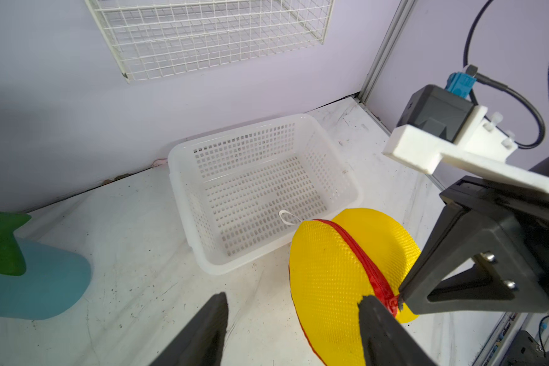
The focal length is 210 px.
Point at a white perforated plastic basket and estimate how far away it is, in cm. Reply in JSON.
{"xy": [248, 172], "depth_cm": 55.3}
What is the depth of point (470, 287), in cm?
15.6
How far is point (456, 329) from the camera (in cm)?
45.8
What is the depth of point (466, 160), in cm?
12.6
